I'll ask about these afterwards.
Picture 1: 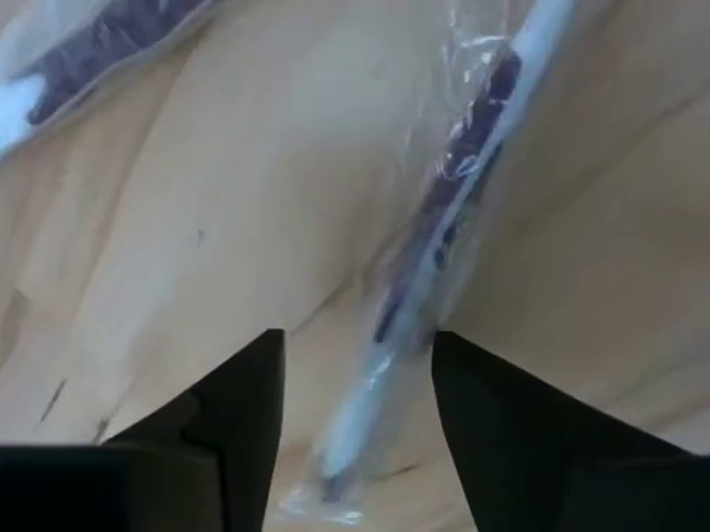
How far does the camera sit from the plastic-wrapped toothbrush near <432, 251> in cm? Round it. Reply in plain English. The distance from the camera to the plastic-wrapped toothbrush near <432, 251> is 11 cm.
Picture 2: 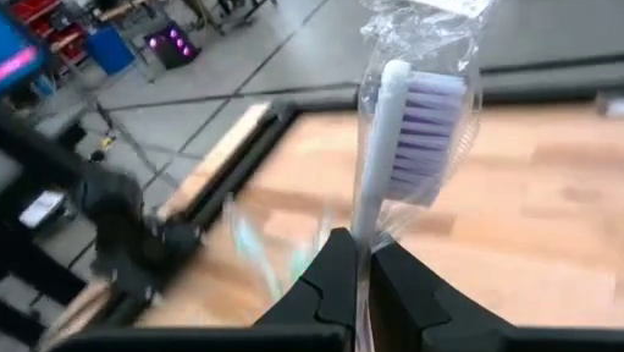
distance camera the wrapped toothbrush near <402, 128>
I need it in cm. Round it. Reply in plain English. The camera is separated from the wrapped toothbrush near <402, 128> by 9 cm.
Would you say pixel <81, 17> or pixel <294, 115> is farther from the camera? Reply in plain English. Ranking pixel <81, 17> and pixel <294, 115> by depth, the farther comes out as pixel <81, 17>.
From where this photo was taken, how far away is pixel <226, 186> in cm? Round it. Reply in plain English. Along the camera's viewing axis, pixel <226, 186> is 68 cm out.
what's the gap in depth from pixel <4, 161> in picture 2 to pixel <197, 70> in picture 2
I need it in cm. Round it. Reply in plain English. Pixel <197, 70> in picture 2 sits deeper in the scene than pixel <4, 161> in picture 2, by 364 cm.
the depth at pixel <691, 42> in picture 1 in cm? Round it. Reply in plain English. The distance between the lens and pixel <691, 42> in picture 1 is 8 cm.
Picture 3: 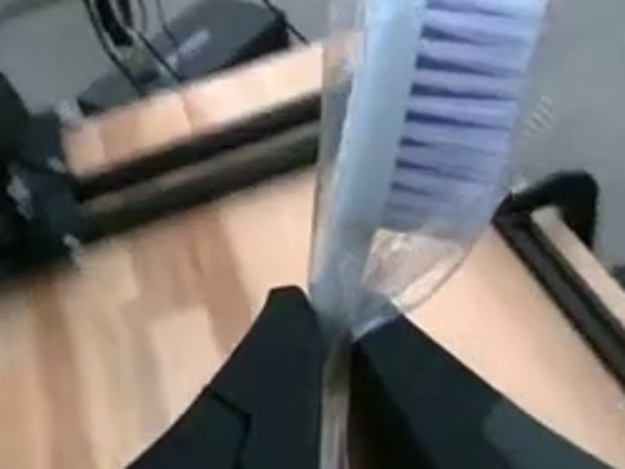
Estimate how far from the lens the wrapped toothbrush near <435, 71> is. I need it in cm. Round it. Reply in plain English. The distance between the lens and the wrapped toothbrush near <435, 71> is 9 cm.
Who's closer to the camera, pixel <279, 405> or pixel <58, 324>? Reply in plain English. Checking pixel <279, 405> against pixel <58, 324>, the one with less depth is pixel <279, 405>.
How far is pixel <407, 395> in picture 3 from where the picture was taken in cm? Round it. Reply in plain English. The z-distance from the camera to pixel <407, 395> in picture 3 is 8 cm.
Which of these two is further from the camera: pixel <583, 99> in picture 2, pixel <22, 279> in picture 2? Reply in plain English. Depth comparison of pixel <583, 99> in picture 2 and pixel <22, 279> in picture 2: the farther is pixel <22, 279> in picture 2.
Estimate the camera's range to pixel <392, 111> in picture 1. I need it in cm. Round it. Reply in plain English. The camera sees pixel <392, 111> in picture 1 at a depth of 10 cm.
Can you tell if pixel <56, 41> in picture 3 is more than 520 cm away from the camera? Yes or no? no
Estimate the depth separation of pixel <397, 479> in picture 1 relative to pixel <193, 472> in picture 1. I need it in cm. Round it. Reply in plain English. From the camera, pixel <397, 479> in picture 1 is more distant than pixel <193, 472> in picture 1 by 9 cm.
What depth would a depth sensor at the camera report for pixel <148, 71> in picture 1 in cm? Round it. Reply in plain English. The distance from the camera to pixel <148, 71> in picture 1 is 11 cm.
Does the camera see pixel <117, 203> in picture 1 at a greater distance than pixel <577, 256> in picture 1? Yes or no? yes
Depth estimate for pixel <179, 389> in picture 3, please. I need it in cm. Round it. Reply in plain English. Pixel <179, 389> in picture 3 appears at a camera distance of 56 cm.
